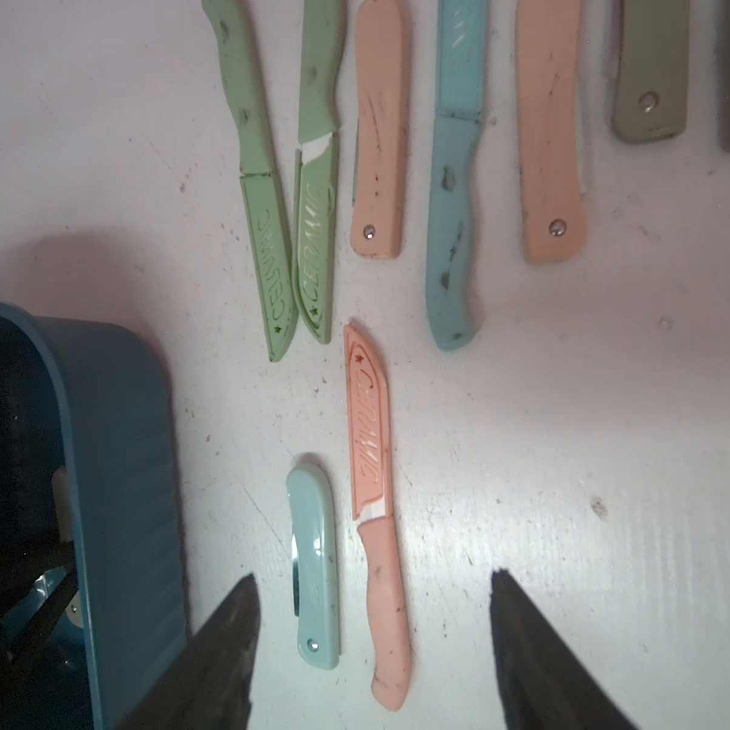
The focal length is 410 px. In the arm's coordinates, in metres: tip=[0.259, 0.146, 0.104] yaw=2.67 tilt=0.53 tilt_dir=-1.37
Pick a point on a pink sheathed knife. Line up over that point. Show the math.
Pink sheathed knife: pixel (370, 441)
Where the gripper would land: (458, 472)
Offset right in the picture: about -0.041 m
Offset up in the picture: about 0.012 m
Picture right, in the arm's axes = (cos(yaw), sin(yaw)) = (cos(2.67), sin(2.67)) = (-0.891, 0.454)
Picture up, in the arm's axes = (-sin(yaw), cos(yaw)) = (-0.454, -0.891)
Move = offset right * picture right + offset up * picture up = -0.041 * (-0.891, 0.454) + 0.012 * (-0.454, -0.891) = (0.031, -0.029) m
Target = tip + move = (0.259, 0.146) + (0.031, -0.029) = (0.290, 0.117) m
Distance to move = sqrt(0.031^2 + (-0.029)^2) = 0.042 m
Lined up to begin with (within 0.02 m)? 0.042 >= 0.02, so no
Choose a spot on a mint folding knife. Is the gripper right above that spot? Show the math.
Mint folding knife: pixel (313, 556)
Where the gripper would land: (458, 472)
Offset right in the picture: about -0.071 m
Offset up in the picture: about -0.045 m
Picture right, in the arm's axes = (cos(yaw), sin(yaw)) = (cos(2.67), sin(2.67)) = (-0.891, 0.454)
Picture up, in the arm's axes = (-sin(yaw), cos(yaw)) = (-0.454, -0.891)
Move = offset right * picture right + offset up * picture up = -0.071 * (-0.891, 0.454) + (-0.045) * (-0.454, -0.891) = (0.084, 0.008) m
Target = tip + move = (0.259, 0.146) + (0.084, 0.008) = (0.343, 0.154) m
Distance to move = sqrt(0.084^2 + 0.008^2) = 0.084 m
Lined up (within 0.02 m)? 0.084 >= 0.02, so no
